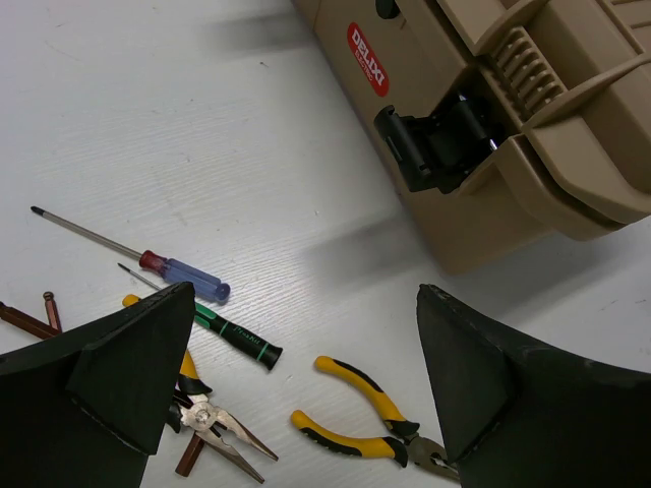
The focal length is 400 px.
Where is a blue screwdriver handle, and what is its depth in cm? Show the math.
Location: (175, 271)
Edge pixels: (140, 257), (227, 295)
Span in the image = sqrt((227 - 140)^2 + (295 - 257)^2) = 95 px
Actual span: about 7.4 cm
Distance from the camera = focal length * actual span / span in the image = 400 * 7.4 / 95 = 31.2 cm
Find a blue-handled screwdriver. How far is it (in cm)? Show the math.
Location: (209, 287)
Edge pixels: (31, 207), (226, 295)
Span in the image = sqrt((226 - 31)^2 + (295 - 207)^2) = 214 px
Actual span: about 17.1 cm
Distance from the camera = focal length * actual span / span in the image = 400 * 17.1 / 214 = 32.0 cm
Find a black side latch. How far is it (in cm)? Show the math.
Location: (437, 149)
Edge pixels: (397, 161), (487, 112)
Span in the image = sqrt((487 - 397)^2 + (161 - 112)^2) = 102 px
Actual span: about 6.3 cm
Distance from the camera = focal length * actual span / span in the image = 400 * 6.3 / 102 = 24.7 cm
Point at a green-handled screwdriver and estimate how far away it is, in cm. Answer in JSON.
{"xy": [240, 338], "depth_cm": 30.6}
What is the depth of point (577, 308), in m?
0.40
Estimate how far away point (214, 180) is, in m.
0.36
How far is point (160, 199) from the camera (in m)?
0.34
